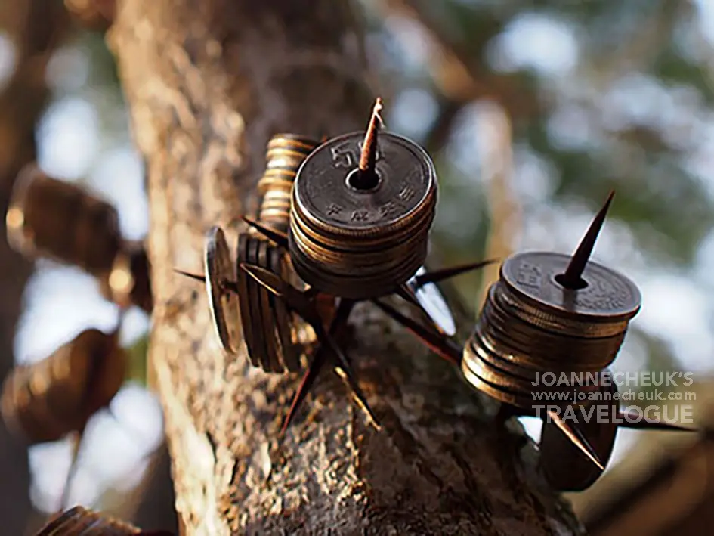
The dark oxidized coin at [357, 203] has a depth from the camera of 18 cm.
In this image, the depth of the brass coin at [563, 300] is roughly 19 cm.
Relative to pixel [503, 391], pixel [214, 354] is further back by 4 cm.
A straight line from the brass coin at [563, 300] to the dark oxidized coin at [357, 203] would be 3 cm long.
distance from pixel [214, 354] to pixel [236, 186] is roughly 5 cm
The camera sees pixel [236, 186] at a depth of 26 cm.
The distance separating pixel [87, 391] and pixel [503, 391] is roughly 11 cm.
